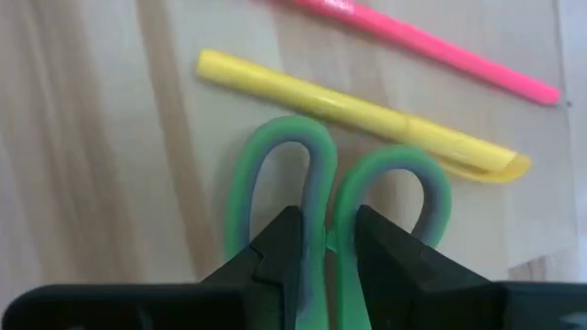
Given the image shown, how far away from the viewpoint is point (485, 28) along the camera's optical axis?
0.447 ft

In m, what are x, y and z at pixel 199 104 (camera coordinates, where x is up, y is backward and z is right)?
(0.021, -0.109, -0.032)

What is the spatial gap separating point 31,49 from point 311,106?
3.47 inches

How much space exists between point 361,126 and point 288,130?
30 mm

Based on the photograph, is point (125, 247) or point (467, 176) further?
point (467, 176)

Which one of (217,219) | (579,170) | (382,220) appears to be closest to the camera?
(382,220)

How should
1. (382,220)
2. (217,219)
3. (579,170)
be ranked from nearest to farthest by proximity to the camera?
(382,220)
(217,219)
(579,170)

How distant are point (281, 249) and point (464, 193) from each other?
10.3cm

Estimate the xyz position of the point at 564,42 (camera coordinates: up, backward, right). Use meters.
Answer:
(0.057, -0.148, 0.127)

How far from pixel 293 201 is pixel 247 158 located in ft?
0.083

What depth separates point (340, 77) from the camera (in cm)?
12.1

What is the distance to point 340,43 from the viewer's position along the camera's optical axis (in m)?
0.120

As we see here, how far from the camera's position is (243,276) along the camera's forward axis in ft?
0.199

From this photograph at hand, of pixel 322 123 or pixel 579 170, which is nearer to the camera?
pixel 322 123

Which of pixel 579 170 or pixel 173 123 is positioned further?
pixel 579 170

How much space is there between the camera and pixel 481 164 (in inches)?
4.99

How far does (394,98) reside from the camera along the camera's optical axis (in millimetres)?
127

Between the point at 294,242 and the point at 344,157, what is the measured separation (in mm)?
53

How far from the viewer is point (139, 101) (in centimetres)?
10.4

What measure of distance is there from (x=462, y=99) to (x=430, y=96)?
1.6 centimetres

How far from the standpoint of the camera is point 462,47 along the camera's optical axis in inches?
5.27

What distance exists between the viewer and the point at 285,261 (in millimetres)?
68

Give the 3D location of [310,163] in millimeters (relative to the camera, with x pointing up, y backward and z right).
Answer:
(1, -110, 6)
